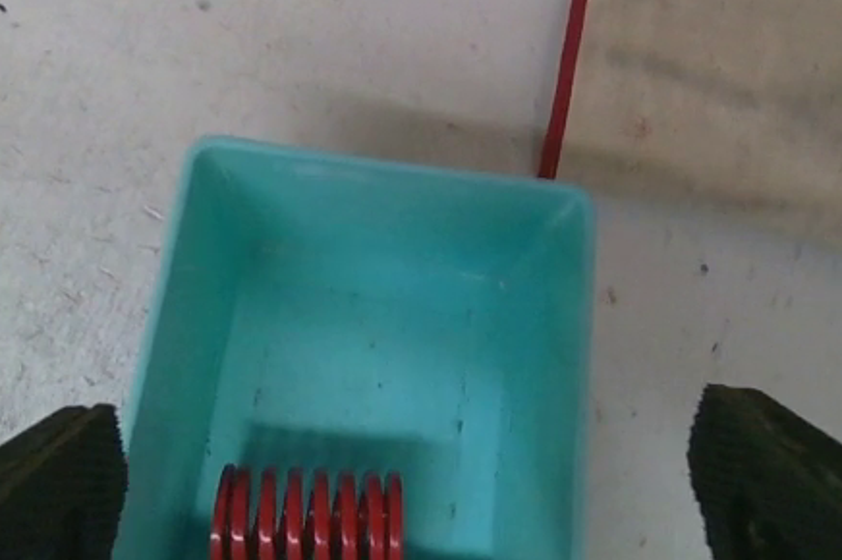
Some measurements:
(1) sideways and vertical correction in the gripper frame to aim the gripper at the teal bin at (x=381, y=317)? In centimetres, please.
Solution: Aligning the claw with the teal bin at (x=381, y=317) in the gripper frame takes 0.5 cm to the left and 8.3 cm down.
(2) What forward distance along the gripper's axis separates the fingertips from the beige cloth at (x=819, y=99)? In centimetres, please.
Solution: It's 18.8 cm.
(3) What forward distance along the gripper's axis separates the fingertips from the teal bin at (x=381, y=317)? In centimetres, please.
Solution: It's 13.1 cm.
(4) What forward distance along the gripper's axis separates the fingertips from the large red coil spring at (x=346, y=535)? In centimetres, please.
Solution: It's 6.3 cm.
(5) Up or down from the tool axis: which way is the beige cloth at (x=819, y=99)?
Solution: In gripper coordinates, the vertical direction toward the beige cloth at (x=819, y=99) is down.
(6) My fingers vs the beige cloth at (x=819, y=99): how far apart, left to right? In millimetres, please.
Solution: For the beige cloth at (x=819, y=99): 154 mm to the right.
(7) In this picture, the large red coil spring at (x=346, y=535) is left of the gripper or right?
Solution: Going by the photo, left.
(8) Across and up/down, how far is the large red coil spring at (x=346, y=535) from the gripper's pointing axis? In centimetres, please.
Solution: The in-plane displacement from the gripper axis to the large red coil spring at (x=346, y=535) amounts to 1.3 cm to the left and 10.2 cm down.
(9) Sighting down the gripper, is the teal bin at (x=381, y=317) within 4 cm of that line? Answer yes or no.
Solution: No.
